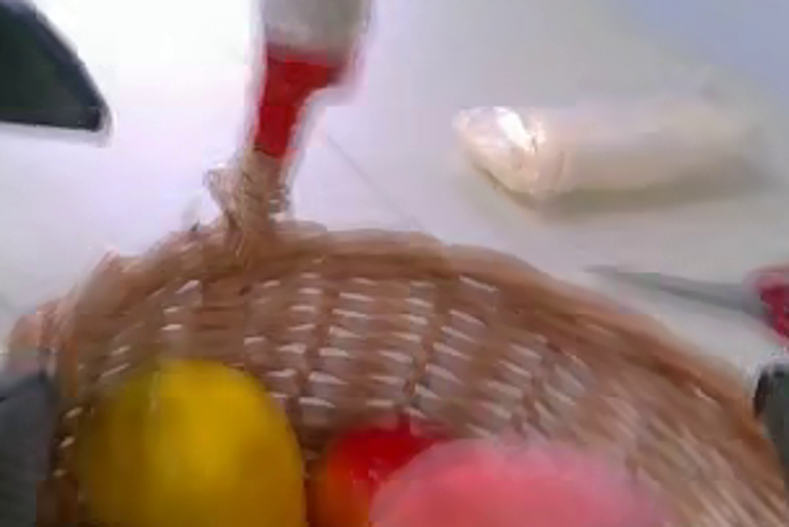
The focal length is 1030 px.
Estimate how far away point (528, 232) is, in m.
0.497
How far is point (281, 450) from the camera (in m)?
0.242
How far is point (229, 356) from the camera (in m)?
0.255
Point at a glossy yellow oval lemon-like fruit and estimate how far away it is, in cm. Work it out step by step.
Location: (190, 460)
Endpoints: (79, 477), (302, 477)
Size in the image = 302 - 79 = 223 px
Actual size ≈ 5.2 cm
Depth = focal length × actual size / size in the image = 1030 × 5.2 / 223 = 24.0 cm
